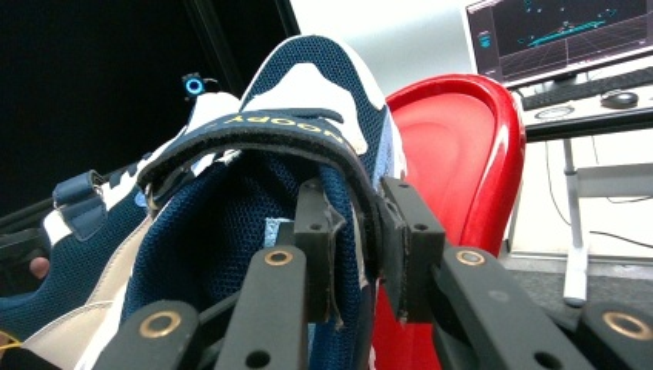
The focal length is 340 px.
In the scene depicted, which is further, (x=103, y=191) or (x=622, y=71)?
(x=622, y=71)

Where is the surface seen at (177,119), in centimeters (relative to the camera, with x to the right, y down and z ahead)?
(-53.2, -23.9, 120.5)

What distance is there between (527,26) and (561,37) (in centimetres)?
12.4

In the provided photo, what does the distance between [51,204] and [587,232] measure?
2.04 metres

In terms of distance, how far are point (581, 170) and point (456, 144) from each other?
4.981ft

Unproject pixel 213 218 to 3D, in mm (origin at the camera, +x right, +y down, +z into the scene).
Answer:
(-39, 11, 118)

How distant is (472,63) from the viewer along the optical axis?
137.3 centimetres

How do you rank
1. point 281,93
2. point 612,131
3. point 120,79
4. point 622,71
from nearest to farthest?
point 281,93
point 612,131
point 120,79
point 622,71

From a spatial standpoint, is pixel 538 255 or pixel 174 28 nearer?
pixel 174 28

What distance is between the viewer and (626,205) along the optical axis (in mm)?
1655

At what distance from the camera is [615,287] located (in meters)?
1.27

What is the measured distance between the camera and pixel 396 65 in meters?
1.51

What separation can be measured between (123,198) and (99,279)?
4.8 centimetres

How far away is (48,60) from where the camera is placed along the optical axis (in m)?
0.92

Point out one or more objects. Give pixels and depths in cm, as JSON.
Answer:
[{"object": "monitor", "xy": [561, 30], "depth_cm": 120.6}]

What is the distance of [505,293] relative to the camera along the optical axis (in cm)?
6.2

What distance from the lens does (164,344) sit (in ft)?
0.17

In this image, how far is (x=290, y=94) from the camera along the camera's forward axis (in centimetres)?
14.8
